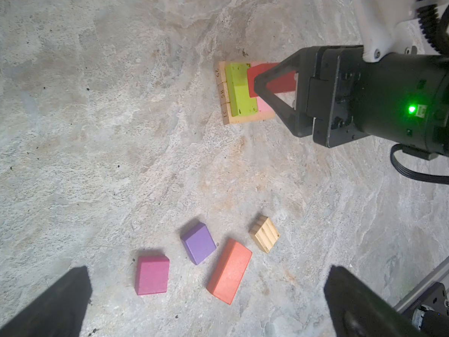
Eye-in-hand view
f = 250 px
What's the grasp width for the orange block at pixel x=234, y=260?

About 33 millimeters

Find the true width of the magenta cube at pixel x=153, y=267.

About 32 millimeters

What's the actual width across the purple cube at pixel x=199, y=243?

About 30 millimeters

